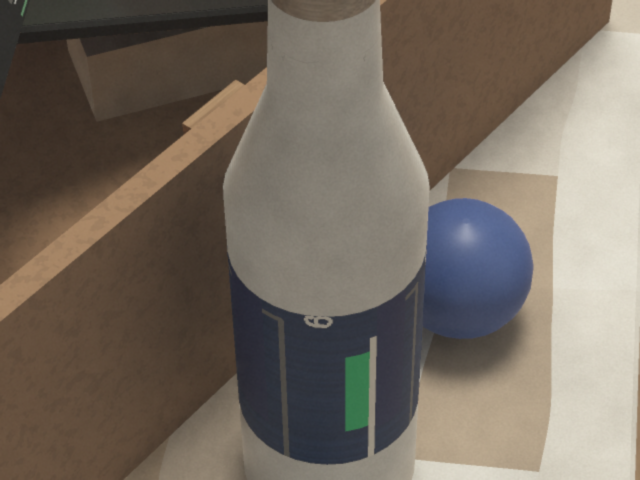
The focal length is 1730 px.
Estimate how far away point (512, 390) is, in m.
0.624
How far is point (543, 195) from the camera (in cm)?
68.9
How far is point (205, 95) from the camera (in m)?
0.725
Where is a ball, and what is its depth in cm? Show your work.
Position in the image: (473, 269)
Edge pixels: (476, 337), (482, 201)
Apparent span = sqrt((482 - 476)^2 + (337 - 201)^2) = 136 px
Physical span ≈ 4.9 cm
Distance from the camera = focal length * physical span / apparent span = 1730 * 4.9 / 136 = 62.3 cm
